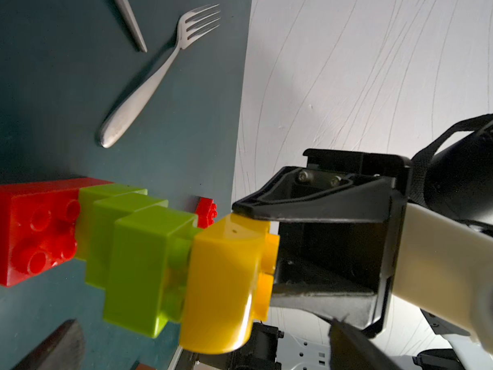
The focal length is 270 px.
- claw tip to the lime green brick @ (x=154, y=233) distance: 0.04 meters
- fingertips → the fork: 0.28 meters
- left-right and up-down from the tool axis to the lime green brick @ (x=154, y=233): left: 0.02 meters; up: 0.04 meters
